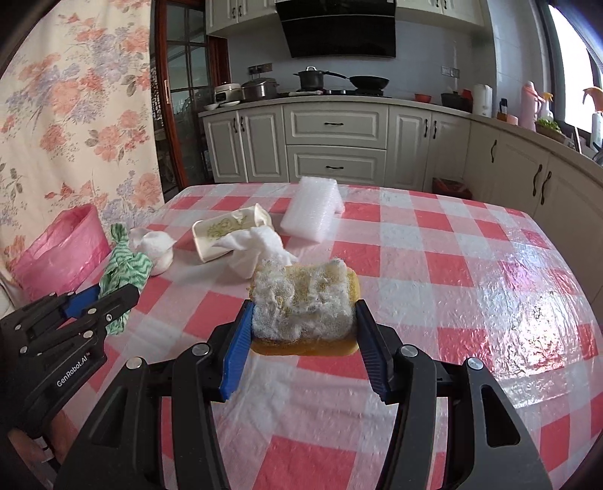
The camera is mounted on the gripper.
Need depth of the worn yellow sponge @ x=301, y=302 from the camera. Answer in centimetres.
About 11.5 centimetres.
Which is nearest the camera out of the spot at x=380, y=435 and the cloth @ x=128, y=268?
The spot at x=380, y=435.
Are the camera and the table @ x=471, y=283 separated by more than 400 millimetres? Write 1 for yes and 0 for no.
0
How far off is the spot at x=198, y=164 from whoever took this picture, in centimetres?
About 203.7 centimetres.
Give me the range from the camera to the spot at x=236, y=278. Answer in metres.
About 0.247 metres.
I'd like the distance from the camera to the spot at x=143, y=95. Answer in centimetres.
About 49.5 centimetres.
